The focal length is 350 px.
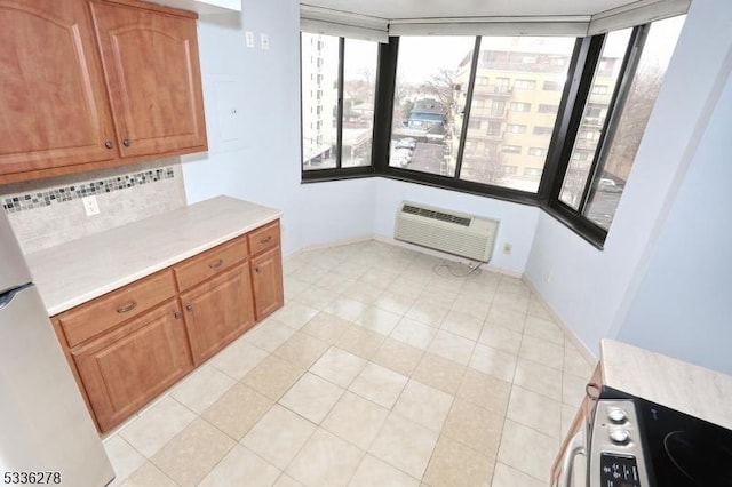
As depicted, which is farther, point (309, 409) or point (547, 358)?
point (547, 358)

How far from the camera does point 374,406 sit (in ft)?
6.75

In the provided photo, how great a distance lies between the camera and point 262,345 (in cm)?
249

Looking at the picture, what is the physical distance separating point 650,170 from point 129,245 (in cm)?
293

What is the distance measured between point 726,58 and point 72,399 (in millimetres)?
3133

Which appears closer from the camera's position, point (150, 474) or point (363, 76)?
point (150, 474)

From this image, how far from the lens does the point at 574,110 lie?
2967 millimetres

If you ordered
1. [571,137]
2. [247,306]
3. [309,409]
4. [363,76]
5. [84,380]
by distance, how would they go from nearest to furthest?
[84,380] → [309,409] → [247,306] → [571,137] → [363,76]

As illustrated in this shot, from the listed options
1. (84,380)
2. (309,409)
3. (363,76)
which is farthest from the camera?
(363,76)

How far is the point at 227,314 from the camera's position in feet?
7.66

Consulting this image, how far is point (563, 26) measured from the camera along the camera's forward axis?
275 centimetres

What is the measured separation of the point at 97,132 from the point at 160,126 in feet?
1.12

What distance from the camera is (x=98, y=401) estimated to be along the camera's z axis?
5.53 feet

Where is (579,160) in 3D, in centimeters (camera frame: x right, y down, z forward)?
(179, -70, 297)

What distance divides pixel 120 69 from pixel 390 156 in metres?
2.74

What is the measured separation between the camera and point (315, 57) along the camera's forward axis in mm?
3291

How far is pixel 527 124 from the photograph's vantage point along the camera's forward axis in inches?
128

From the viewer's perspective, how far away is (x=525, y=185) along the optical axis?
345cm

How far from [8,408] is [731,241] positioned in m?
2.91

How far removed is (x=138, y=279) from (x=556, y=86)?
11.2 ft

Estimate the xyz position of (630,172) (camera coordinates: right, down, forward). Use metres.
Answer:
(1.62, -0.44, 2.17)

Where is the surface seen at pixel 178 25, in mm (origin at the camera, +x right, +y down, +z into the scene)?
(-1029, -1199, 1948)

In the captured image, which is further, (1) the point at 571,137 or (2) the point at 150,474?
(1) the point at 571,137
